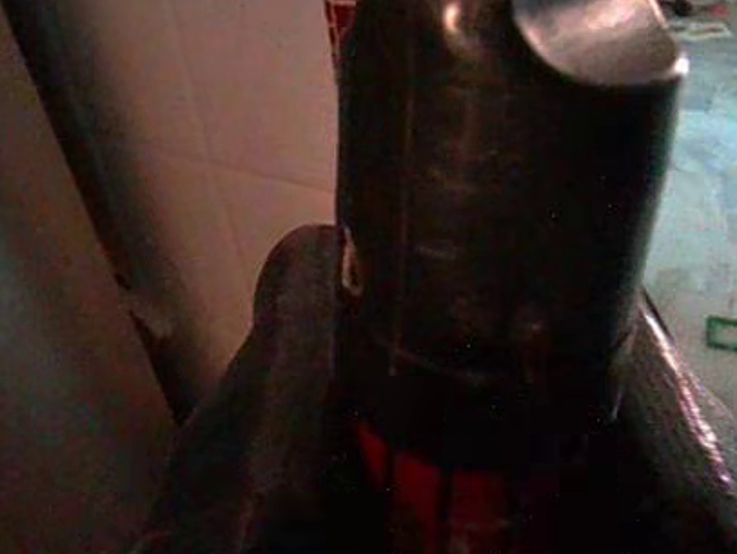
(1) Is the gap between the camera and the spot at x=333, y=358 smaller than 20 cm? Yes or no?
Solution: yes
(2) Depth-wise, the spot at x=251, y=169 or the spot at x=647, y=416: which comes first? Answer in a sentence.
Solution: The spot at x=647, y=416 is closer to the camera.
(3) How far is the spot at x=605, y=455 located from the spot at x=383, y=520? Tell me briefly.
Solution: roughly 2.0 cm
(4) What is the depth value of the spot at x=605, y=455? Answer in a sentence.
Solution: It's 6.1 cm away.
